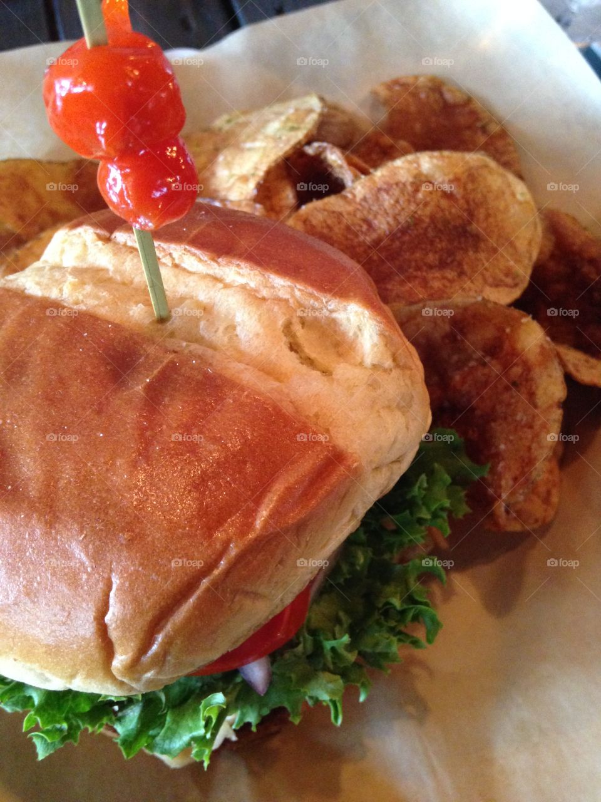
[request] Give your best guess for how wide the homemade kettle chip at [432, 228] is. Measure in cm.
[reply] ~3.9 cm
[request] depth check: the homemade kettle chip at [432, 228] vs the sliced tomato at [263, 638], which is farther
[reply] the homemade kettle chip
